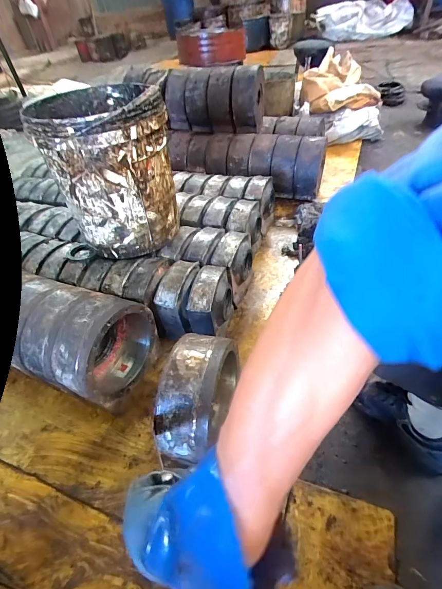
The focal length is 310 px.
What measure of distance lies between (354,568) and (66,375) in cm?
59.7

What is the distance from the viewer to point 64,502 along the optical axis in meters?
0.61

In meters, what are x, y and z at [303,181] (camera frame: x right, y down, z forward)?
(0.314, -0.432, 1.199)

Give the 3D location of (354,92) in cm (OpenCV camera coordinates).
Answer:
(68.7, -103.7, 161.4)

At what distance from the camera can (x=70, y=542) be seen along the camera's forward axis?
56.8 centimetres

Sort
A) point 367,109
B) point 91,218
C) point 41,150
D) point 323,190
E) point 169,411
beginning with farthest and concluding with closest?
point 367,109 > point 323,190 > point 91,218 > point 41,150 > point 169,411

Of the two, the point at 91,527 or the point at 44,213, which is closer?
the point at 91,527

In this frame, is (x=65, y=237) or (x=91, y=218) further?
(x=65, y=237)

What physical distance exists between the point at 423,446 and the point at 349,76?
1.88 meters

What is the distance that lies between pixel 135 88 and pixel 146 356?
64.5cm

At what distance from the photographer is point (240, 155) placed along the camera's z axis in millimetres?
1227

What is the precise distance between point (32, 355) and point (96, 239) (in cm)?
30.9

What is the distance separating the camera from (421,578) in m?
0.49

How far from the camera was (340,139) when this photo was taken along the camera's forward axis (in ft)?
5.39

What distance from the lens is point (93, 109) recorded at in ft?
2.60

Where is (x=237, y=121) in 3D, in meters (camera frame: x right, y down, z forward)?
(0.064, -0.685, 1.247)

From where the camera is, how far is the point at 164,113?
0.68 meters

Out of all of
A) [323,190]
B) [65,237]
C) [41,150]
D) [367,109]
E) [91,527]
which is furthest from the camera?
[367,109]

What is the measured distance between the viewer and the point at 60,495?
0.62 meters

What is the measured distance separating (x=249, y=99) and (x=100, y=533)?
1.36 meters

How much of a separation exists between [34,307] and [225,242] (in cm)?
47.1

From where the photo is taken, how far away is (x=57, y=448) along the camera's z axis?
677mm

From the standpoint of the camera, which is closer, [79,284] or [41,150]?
[41,150]
